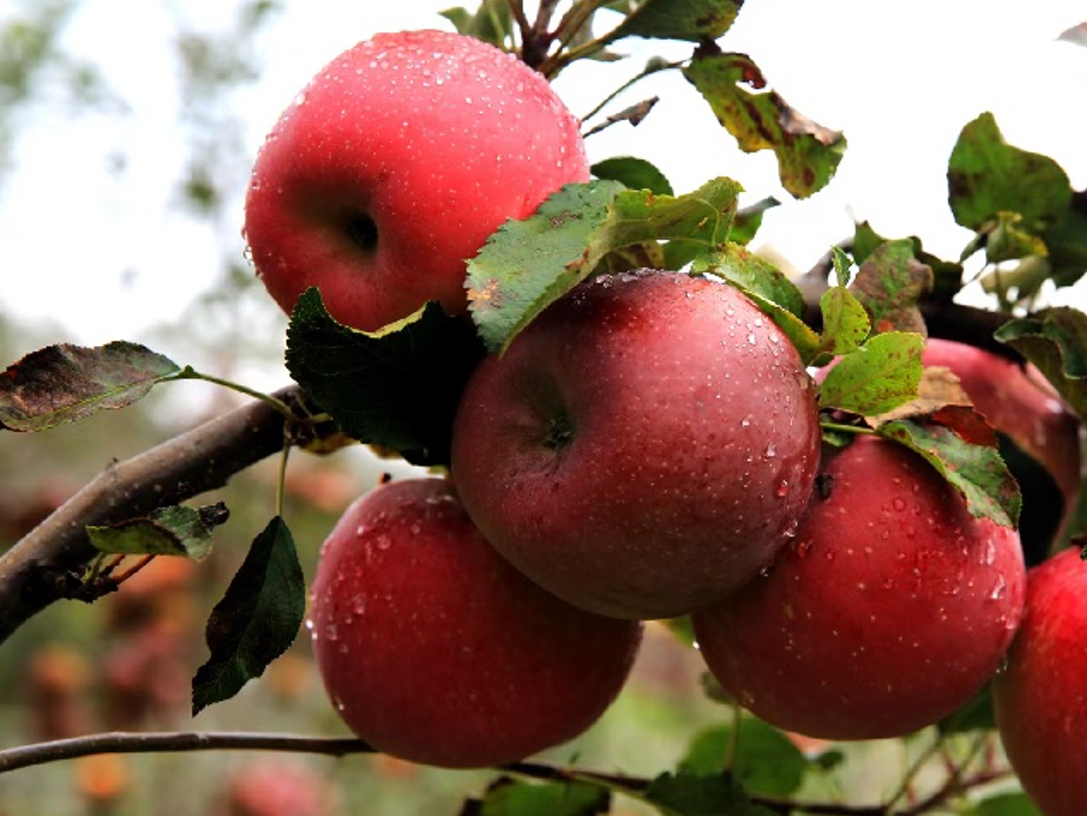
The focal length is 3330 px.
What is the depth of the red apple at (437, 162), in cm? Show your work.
Edges: (279, 307), (524, 63)
Actual size ≈ 6.9 cm
Size in the image = √((524 − 279)² + (307 − 63)²) = 346 px
Distance from the camera = focal length × actual size / size in the image = 3330 × 6.9 / 346 = 66.4 cm
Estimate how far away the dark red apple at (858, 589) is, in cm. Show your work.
Edges: (962, 499), (769, 724)
Actual size ≈ 6.1 cm
Size in the image = √((962 − 769)² + (724 − 499)²) = 296 px
Distance from the camera = focal length × actual size / size in the image = 3330 × 6.1 / 296 = 68.6 cm
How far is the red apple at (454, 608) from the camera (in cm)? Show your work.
Edges: (329, 534), (588, 729)
Actual size ≈ 6.8 cm
Size in the image = √((588 − 329)² + (729 − 534)²) = 324 px
Distance from the camera = focal length × actual size / size in the image = 3330 × 6.8 / 324 = 69.9 cm
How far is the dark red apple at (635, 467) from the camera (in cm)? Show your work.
Edges: (450, 451), (821, 448)
Actual size ≈ 7.2 cm
Size in the image = √((821 − 450)² + (451 − 448)²) = 371 px
Distance from the camera = focal length × actual size / size in the image = 3330 × 7.2 / 371 = 64.6 cm
